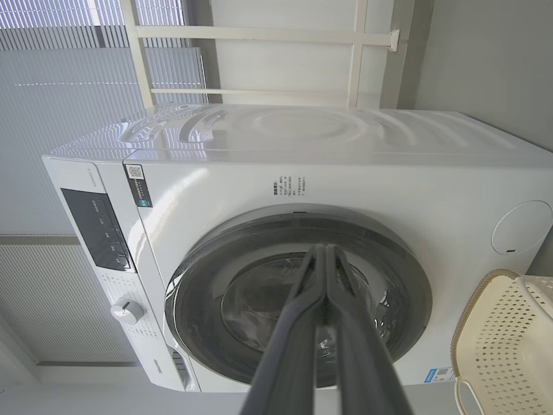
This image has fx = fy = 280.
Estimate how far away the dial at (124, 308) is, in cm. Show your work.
True size ≈ 5.4 cm
Opposite edges: (116, 300), (138, 322)
Apparent size = √((138 − 116)² + (322 − 300)²) = 31 px
Distance from the camera = focal length × true size / apparent size = 280 × 5.4 / 31 = 48.8 cm
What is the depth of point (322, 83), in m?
1.02
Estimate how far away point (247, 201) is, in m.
0.40
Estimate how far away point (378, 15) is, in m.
0.94
